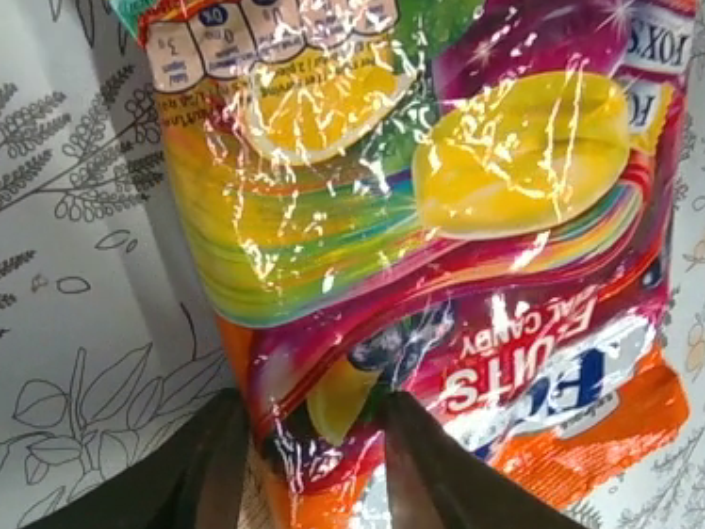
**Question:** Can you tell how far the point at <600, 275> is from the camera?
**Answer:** 16.0 centimetres.

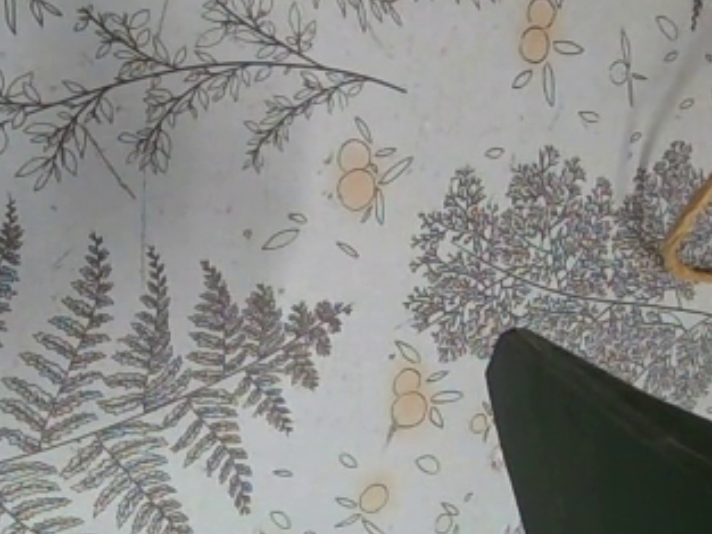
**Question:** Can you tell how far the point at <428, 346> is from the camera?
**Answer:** 22.7 centimetres.

